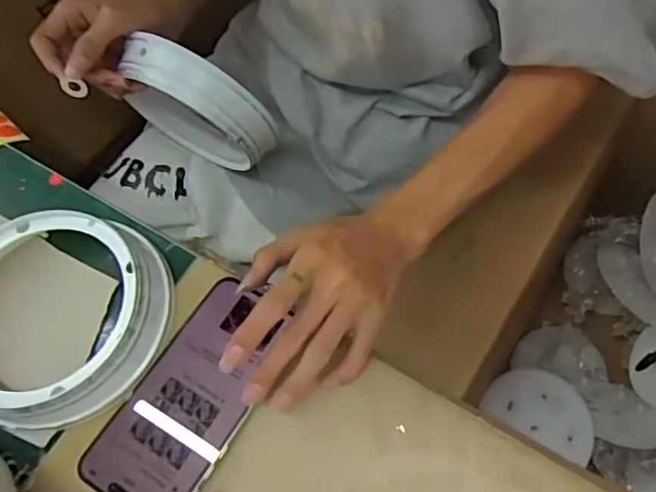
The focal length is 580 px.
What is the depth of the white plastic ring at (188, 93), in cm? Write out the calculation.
Endpoints: (124, 45), (273, 149)
Real size ≈ 16.9 cm
Apparent size = √((273 − 124)² + (149 − 45)²) = 182 px
Depth = focal length × real size / apparent size = 580 × 16.9 / 182 = 53.9 cm
